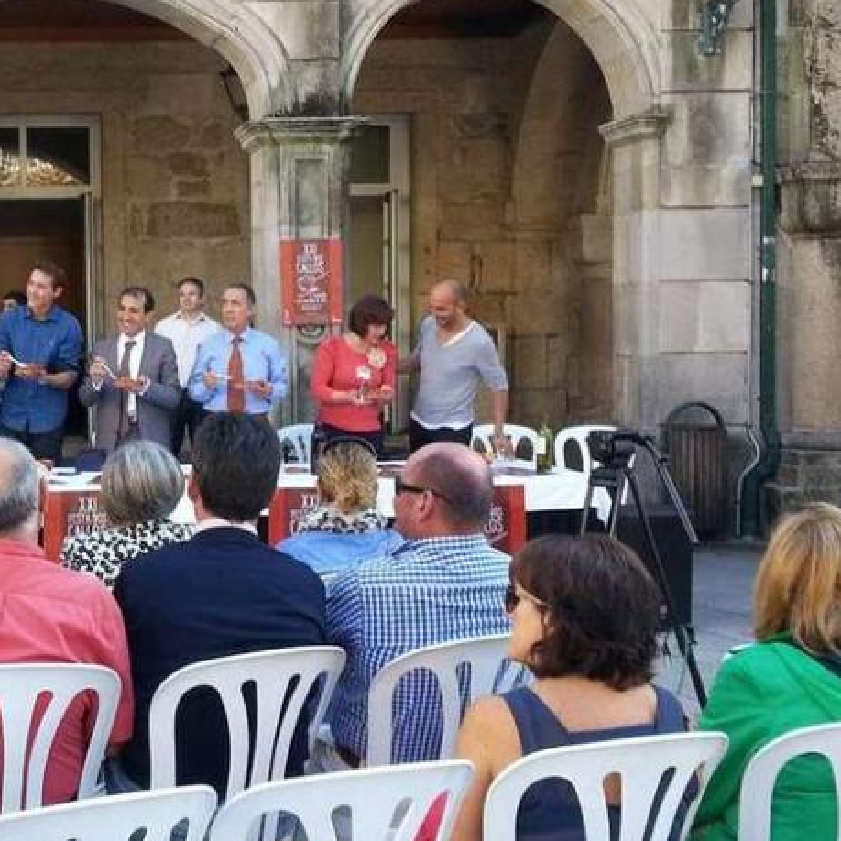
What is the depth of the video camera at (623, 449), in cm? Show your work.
Endpoints: (588, 440), (650, 440)
Actual span ≈ 21.8 cm
Span in pixels = 650 − 588 = 62 px
Focal length ≈ 1720 px
Depth = focal length × actual span ÷ span in pixels = 1720 × 21.8 ÷ 62 = 604.8 cm
